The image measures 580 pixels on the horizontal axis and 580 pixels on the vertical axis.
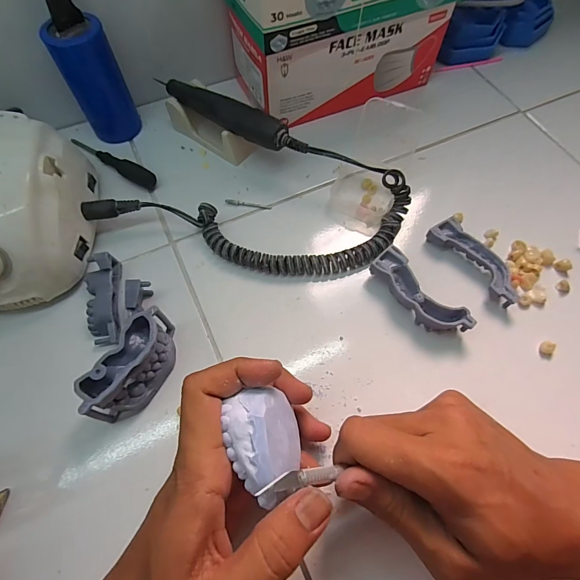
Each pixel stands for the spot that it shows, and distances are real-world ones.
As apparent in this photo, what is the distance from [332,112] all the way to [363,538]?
377 mm

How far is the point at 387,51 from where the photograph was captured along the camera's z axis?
14.15 inches

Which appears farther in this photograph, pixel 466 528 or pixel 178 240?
pixel 178 240

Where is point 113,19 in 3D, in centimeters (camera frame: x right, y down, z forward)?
(-19.8, -30.4, 41.3)

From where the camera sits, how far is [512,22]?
0.425m

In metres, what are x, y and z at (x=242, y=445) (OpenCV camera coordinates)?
(-0.024, 0.079, 0.188)

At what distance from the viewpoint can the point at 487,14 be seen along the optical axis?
418mm

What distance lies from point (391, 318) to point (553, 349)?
0.122 metres

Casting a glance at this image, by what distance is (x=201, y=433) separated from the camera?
0.186 meters

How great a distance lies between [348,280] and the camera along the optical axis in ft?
1.039

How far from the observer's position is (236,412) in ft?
0.642

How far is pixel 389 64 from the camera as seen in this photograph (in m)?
0.374

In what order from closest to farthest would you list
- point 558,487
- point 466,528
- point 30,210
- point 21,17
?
point 466,528, point 558,487, point 30,210, point 21,17

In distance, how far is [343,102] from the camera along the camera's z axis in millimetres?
383

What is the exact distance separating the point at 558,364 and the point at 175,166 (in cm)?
38.1

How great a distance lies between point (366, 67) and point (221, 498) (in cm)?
38.8

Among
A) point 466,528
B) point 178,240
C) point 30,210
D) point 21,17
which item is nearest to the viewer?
point 466,528

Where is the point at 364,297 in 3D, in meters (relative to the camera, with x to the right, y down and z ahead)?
(0.063, 0.006, 0.309)

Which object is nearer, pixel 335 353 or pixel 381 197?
pixel 335 353

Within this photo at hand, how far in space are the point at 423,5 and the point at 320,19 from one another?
0.345 ft

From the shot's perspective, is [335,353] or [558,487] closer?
[558,487]

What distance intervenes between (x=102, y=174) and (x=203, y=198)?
10.4cm

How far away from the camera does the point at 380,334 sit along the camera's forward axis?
0.293m
